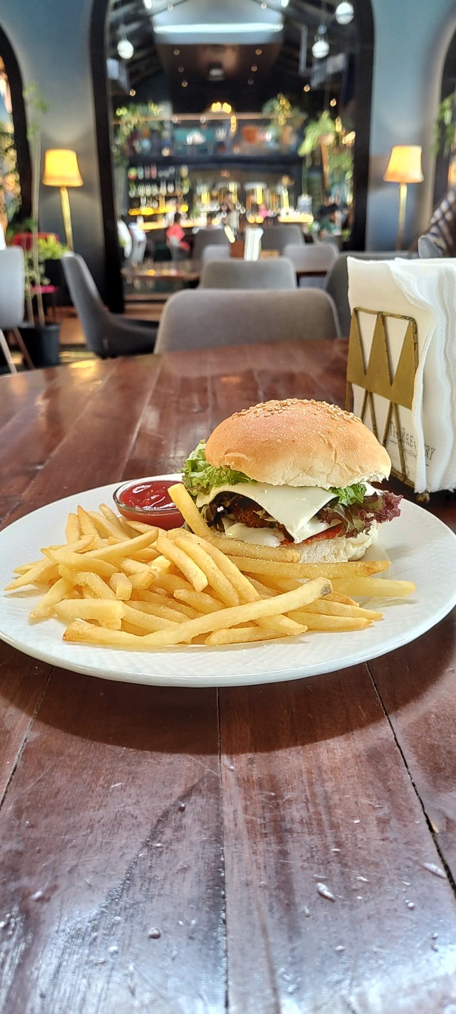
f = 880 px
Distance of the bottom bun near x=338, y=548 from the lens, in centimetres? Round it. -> Around 54 centimetres
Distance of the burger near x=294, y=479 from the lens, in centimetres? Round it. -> Around 51 centimetres
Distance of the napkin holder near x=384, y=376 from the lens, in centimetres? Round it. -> Around 61 centimetres
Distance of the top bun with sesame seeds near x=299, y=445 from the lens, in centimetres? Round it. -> Around 51 centimetres
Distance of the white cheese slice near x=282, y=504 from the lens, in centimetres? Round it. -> Around 51 centimetres
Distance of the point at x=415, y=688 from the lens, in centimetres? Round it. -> Around 41 centimetres
